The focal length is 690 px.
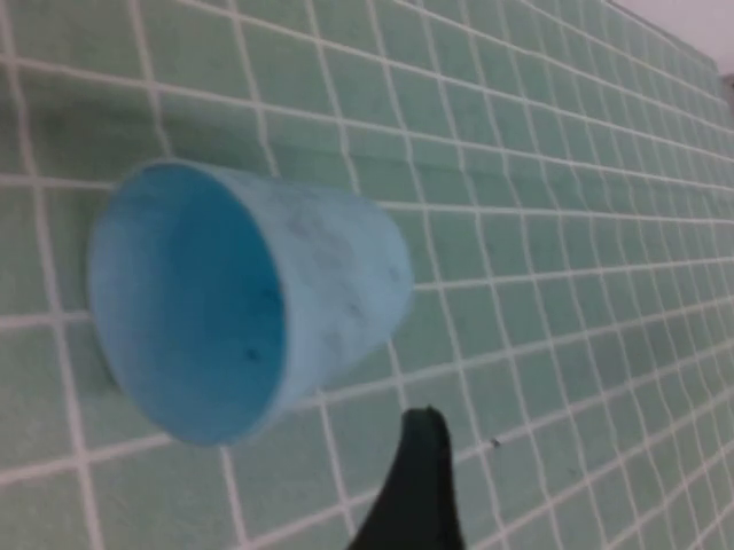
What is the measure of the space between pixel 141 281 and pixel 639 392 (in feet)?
1.15

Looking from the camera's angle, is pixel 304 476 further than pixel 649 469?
No

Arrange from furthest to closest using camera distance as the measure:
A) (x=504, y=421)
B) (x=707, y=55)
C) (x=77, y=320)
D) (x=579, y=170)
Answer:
(x=707, y=55), (x=579, y=170), (x=504, y=421), (x=77, y=320)

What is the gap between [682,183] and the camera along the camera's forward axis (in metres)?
0.60

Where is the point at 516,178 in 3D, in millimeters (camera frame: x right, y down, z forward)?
(95, -65, 425)

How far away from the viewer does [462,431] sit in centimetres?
33.3

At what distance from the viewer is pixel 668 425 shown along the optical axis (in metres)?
0.47

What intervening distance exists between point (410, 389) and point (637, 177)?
0.32 meters

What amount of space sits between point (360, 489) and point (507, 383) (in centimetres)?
11.8

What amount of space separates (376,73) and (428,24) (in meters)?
0.07

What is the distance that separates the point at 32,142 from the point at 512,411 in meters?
0.26

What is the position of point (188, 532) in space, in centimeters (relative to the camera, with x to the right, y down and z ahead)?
(-5.7, 8.2, 23.0)

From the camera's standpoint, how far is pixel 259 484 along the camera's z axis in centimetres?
25.3

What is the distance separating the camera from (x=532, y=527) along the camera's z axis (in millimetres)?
350

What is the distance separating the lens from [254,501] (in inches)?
9.83

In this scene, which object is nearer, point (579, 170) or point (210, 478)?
point (210, 478)

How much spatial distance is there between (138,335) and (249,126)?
0.11 m

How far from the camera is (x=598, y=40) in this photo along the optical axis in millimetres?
558

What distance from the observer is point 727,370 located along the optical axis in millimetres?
563

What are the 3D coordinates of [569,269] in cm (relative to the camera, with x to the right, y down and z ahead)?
(13.1, -0.9, 43.8)

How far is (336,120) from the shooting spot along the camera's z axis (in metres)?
0.33

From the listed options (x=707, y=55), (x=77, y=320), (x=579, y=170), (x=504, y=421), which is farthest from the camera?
(x=707, y=55)

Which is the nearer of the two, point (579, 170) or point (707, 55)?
point (579, 170)
